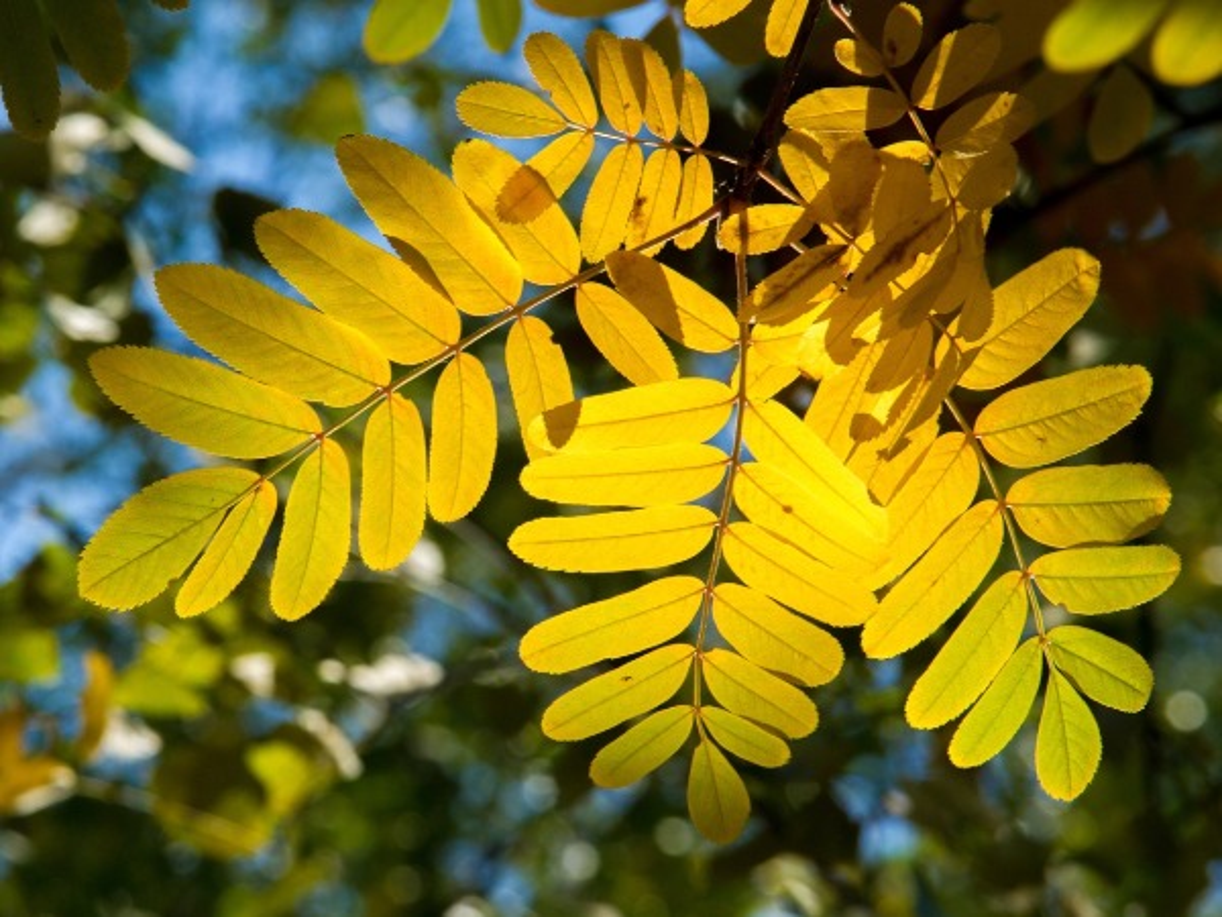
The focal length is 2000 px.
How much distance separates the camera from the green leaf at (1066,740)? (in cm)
40.6 centimetres
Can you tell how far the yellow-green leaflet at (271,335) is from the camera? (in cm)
39.1 centimetres
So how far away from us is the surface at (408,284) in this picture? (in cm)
39.5 centimetres
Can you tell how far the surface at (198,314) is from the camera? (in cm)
38.1 centimetres
